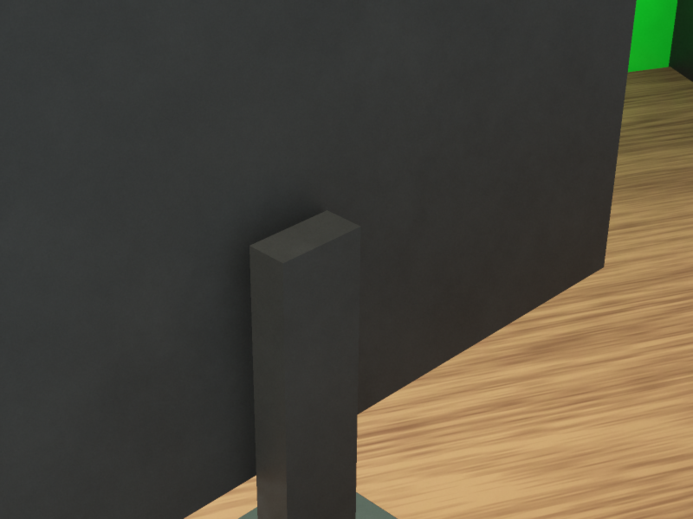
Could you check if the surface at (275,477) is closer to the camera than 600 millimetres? No.
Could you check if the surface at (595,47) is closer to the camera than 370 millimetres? No.
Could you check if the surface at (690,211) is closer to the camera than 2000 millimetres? Yes.
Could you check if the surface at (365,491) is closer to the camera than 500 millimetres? No.
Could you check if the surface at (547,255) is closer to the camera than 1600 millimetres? Yes.
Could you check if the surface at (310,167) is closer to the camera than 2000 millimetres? Yes.
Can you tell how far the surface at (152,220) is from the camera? About 629 millimetres.
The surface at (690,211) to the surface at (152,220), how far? About 813 millimetres.
